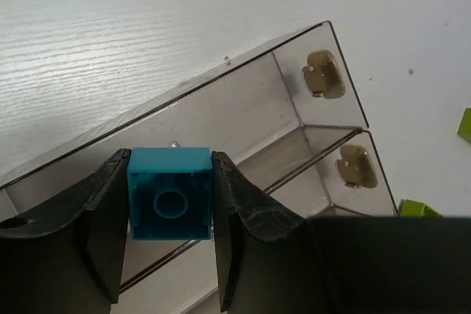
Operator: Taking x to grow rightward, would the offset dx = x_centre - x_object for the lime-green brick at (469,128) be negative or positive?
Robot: negative
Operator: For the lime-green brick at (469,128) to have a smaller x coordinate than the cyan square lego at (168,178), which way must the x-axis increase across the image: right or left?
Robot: left
